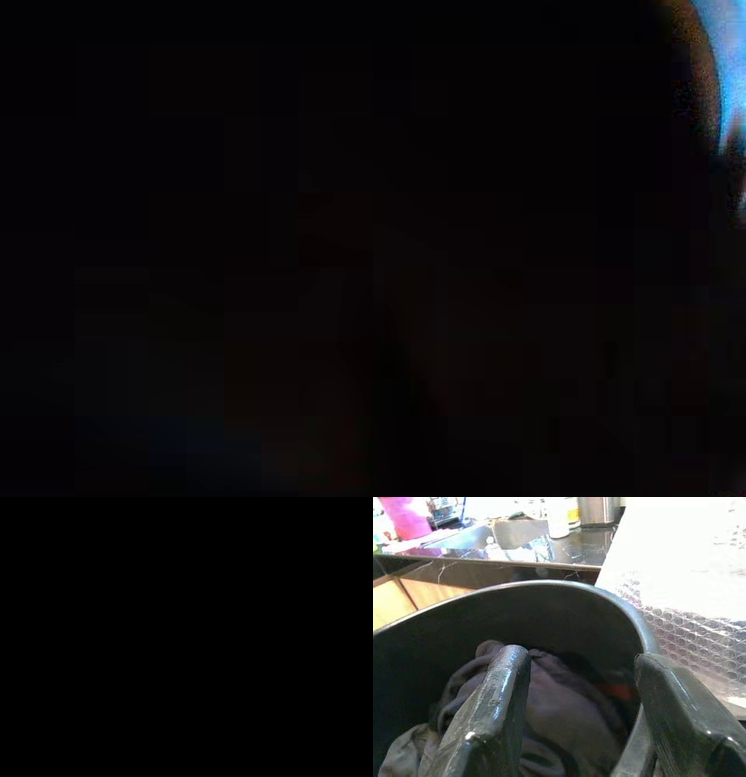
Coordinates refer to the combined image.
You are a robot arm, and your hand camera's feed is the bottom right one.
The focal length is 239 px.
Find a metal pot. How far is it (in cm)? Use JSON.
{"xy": [597, 508], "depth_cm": 68.7}
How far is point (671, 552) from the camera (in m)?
0.21
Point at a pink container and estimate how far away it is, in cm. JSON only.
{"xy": [405, 514], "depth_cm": 107.7}
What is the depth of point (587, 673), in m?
0.26
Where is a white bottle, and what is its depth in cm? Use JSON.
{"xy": [558, 514], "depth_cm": 67.1}
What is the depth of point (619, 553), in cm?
23.6
